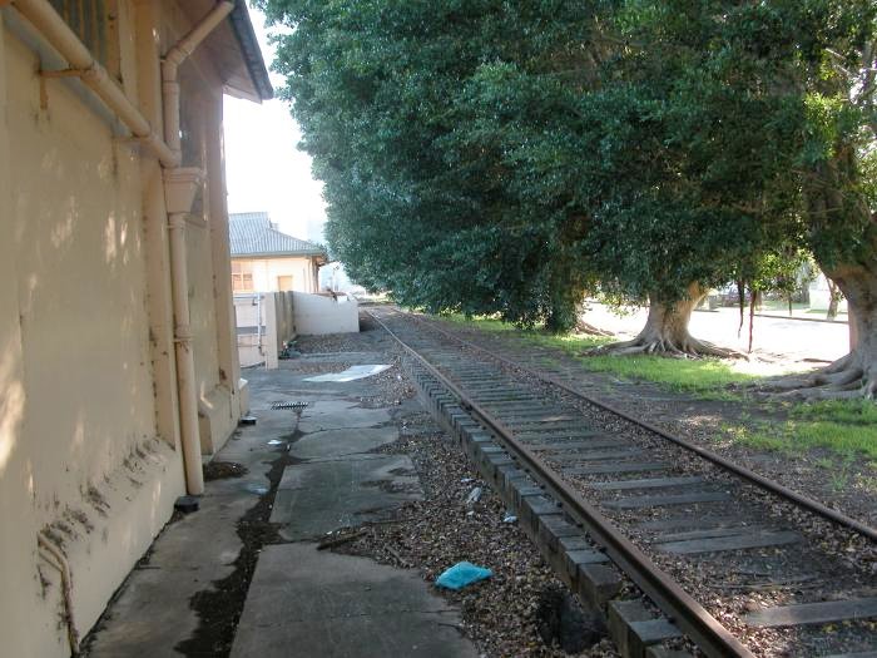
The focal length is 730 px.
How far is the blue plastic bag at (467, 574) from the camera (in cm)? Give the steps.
Edges: (436, 585), (484, 566)
Physical size ≈ 33.8 cm
Size in pixels = sqrt((484 - 436)^2 + (585 - 566)^2) = 52 px
Depth = focal length * physical size / size in pixels = 730 * 33.8 / 52 = 474.5 cm
